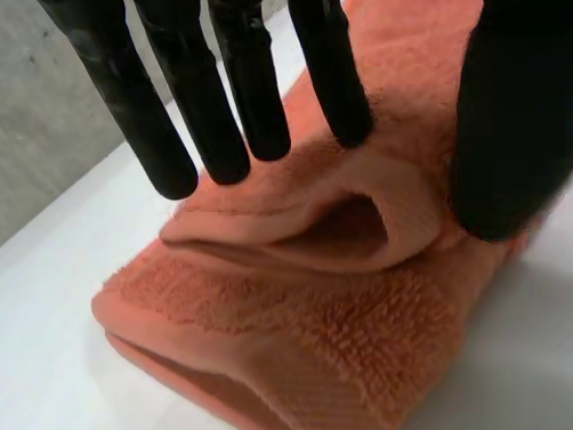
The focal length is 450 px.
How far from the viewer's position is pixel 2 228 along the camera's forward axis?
0.597 m

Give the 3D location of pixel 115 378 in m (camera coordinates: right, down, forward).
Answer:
(-0.075, 0.072, 0.200)

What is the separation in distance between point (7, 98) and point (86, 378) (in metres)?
0.515

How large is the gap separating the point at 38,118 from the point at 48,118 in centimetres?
1.2

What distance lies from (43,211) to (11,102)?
0.146 m

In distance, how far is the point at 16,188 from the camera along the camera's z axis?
60.4cm

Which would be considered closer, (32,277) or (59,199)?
(32,277)

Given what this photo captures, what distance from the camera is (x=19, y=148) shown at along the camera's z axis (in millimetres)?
603

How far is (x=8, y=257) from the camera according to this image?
50.1 cm

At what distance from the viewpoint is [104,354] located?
220 mm

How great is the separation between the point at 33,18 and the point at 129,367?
0.580 meters

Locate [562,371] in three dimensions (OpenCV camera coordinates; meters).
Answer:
(0.080, 0.046, 0.125)

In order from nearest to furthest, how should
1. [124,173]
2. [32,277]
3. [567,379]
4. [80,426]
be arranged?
[567,379] → [80,426] → [32,277] → [124,173]

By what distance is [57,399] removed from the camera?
8.34 inches

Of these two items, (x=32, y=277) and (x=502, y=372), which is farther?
(x=32, y=277)

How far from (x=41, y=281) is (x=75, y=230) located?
69mm

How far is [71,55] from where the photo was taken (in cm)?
63.1

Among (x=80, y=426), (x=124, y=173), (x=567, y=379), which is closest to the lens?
(x=567, y=379)

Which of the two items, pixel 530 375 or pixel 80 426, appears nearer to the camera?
pixel 530 375

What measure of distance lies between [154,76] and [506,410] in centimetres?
68.9

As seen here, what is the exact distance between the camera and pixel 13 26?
23.21 inches

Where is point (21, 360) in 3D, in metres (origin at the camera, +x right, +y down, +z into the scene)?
(-0.153, 0.084, 0.265)

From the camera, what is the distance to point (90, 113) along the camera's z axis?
652 mm
